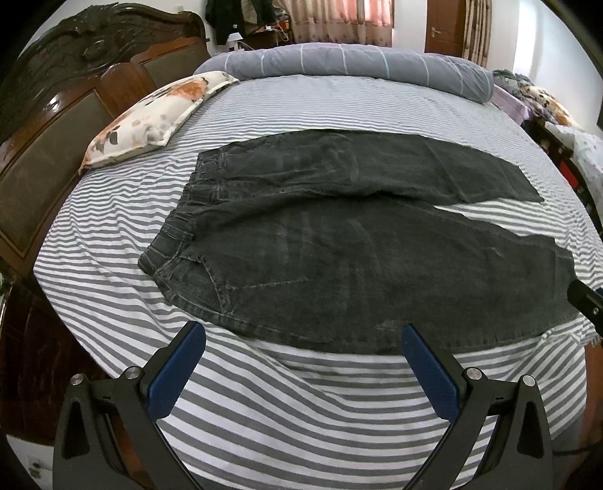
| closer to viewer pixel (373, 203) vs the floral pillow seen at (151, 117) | pixel (373, 203) |
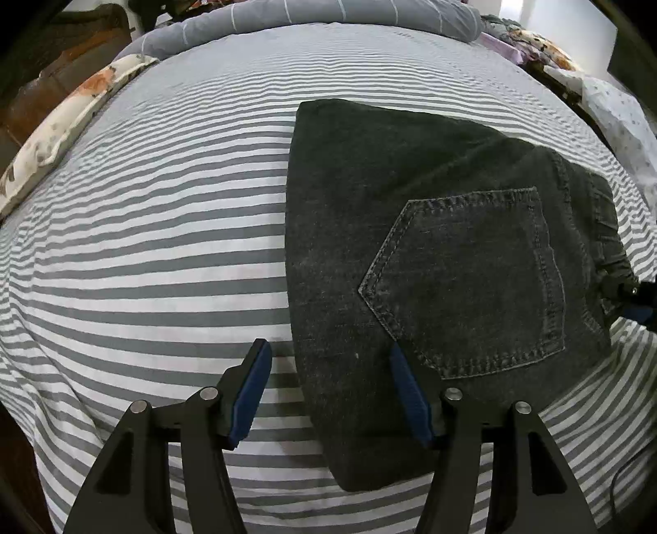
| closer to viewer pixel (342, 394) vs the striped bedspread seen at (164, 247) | pixel (342, 394) |
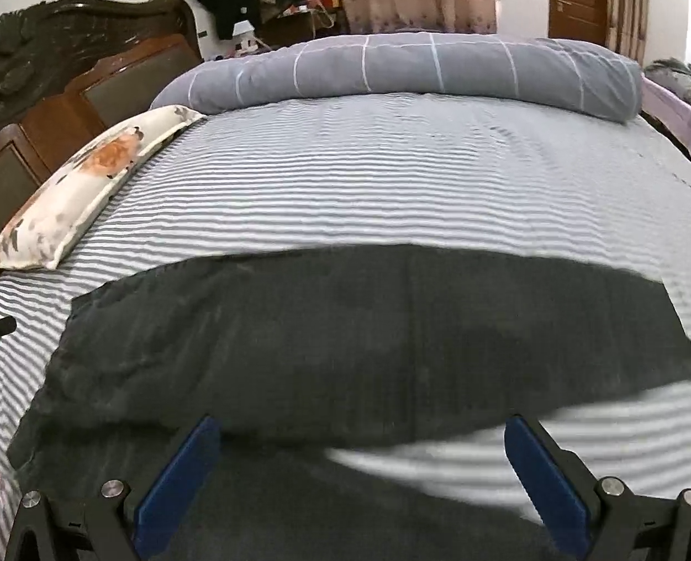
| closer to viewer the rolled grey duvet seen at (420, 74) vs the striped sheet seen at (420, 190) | striped sheet |
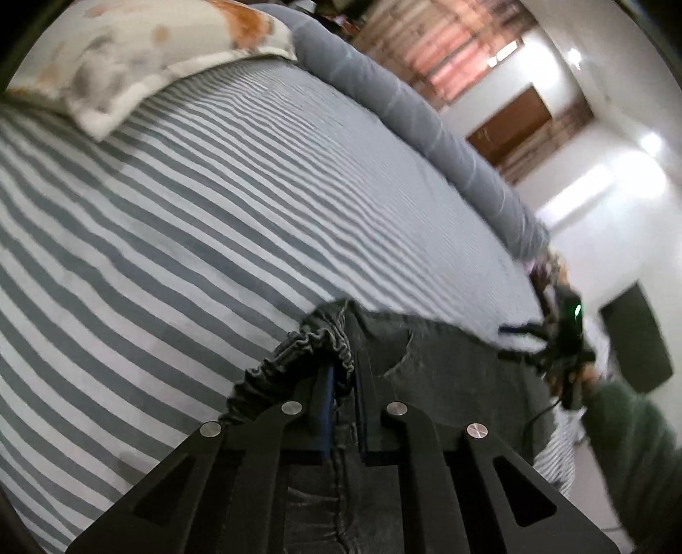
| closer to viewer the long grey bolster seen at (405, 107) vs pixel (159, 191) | pixel (159, 191) |
